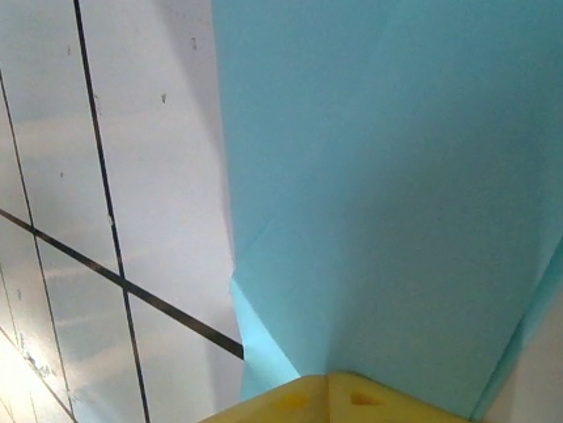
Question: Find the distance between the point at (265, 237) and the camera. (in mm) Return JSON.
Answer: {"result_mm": 99}

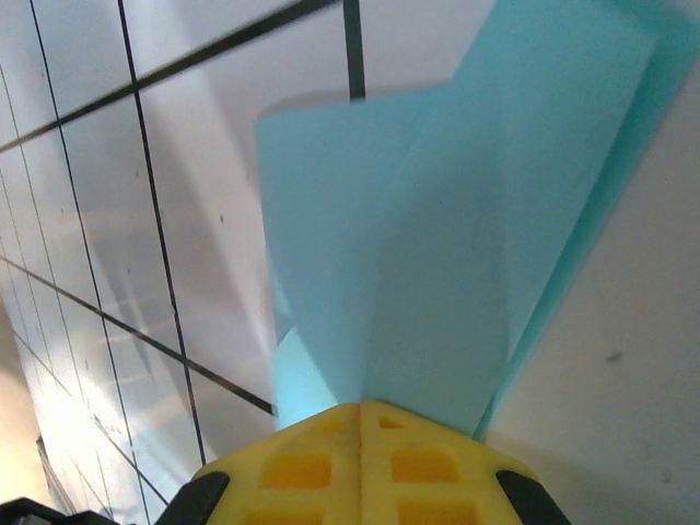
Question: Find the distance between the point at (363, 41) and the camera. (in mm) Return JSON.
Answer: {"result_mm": 76}

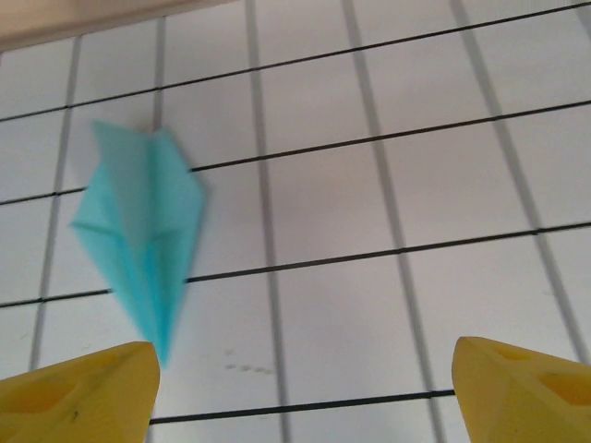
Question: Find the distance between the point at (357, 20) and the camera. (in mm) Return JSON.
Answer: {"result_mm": 356}

